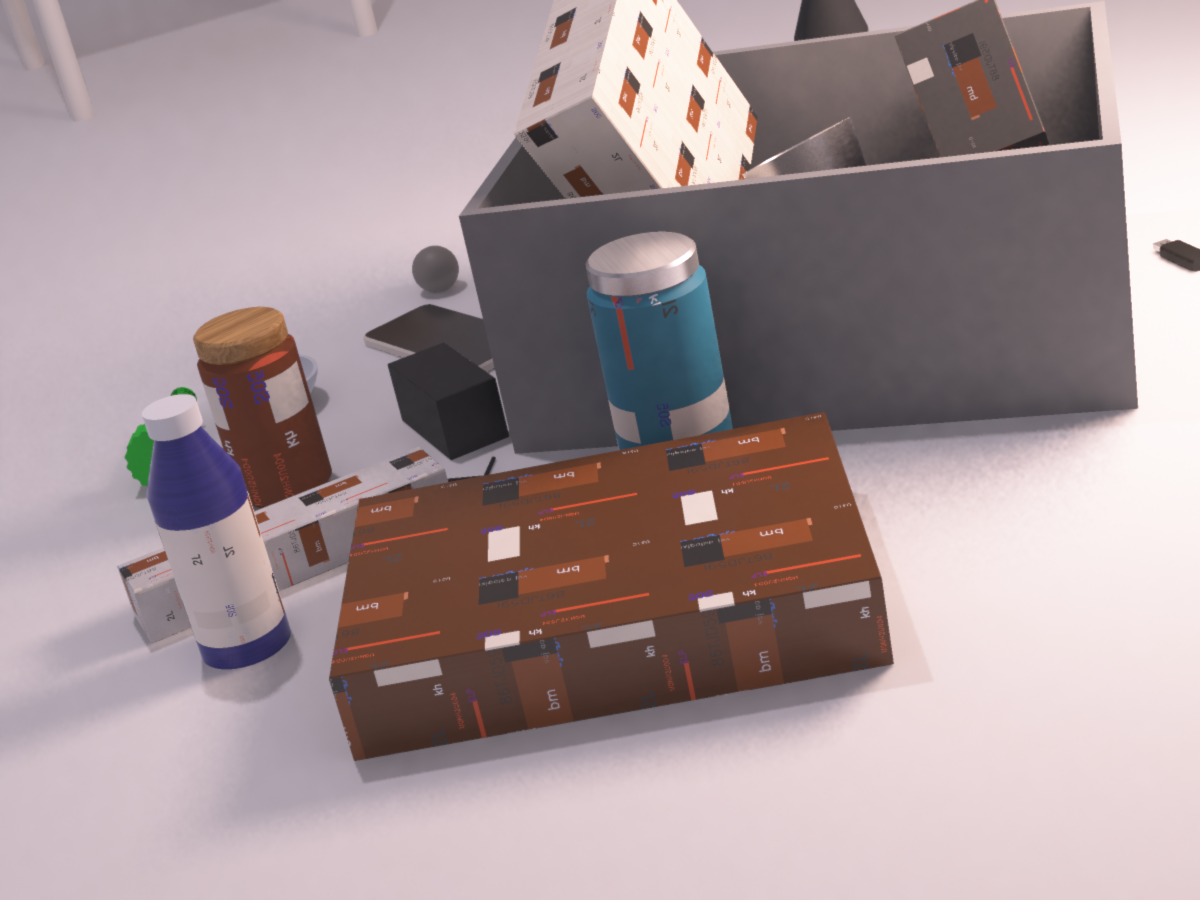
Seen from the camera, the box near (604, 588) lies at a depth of 94.8 centimetres.
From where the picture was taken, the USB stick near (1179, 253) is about 128.6 centimetres away.
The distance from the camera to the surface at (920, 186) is 108.1 centimetres.
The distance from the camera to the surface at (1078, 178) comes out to 105.9 centimetres.
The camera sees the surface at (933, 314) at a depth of 111.8 centimetres.
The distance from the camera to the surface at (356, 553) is 103.2 centimetres.
